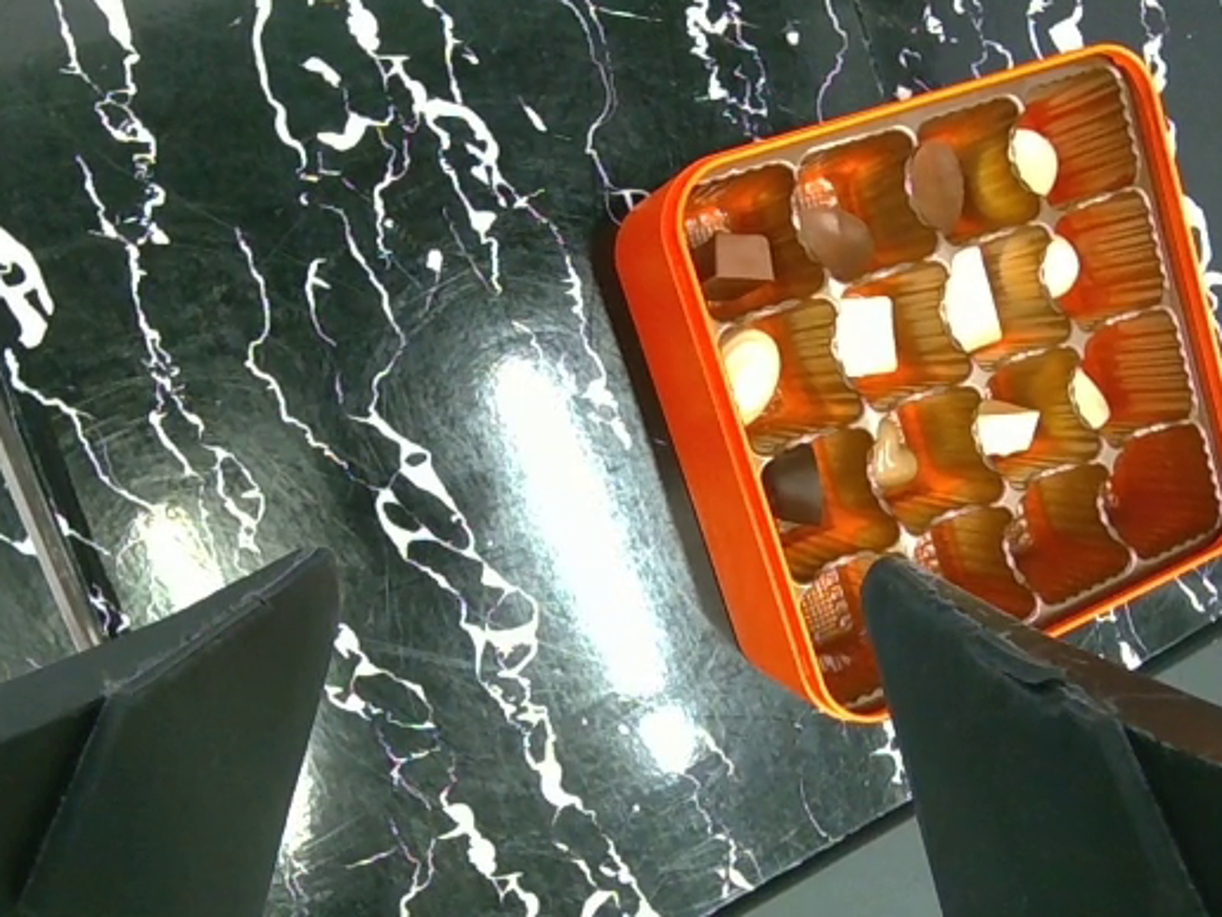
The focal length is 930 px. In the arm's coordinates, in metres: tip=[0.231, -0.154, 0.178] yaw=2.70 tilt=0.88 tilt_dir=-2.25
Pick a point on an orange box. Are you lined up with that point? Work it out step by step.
Orange box: pixel (1088, 546)
Going straight down, the gripper lands at: (469, 508)
Offset right in the picture: about 0.224 m
Offset up in the picture: about -0.015 m
Picture right, in the arm's axes = (cos(yaw), sin(yaw)) = (cos(2.70), sin(2.70)) = (-0.904, 0.427)
Picture up, in the arm's axes = (-sin(yaw), cos(yaw)) = (-0.427, -0.904)
Move = offset right * picture right + offset up * picture up = 0.224 * (-0.904, 0.427) + (-0.015) * (-0.427, -0.904) = (-0.196, 0.109) m
Target = tip + move = (0.231, -0.154) + (-0.196, 0.109) = (0.035, -0.045) m
Distance to move = sqrt((-0.196)^2 + 0.109^2) = 0.224 m
Lined up (within 0.02 m)? 0.224 >= 0.02, so no
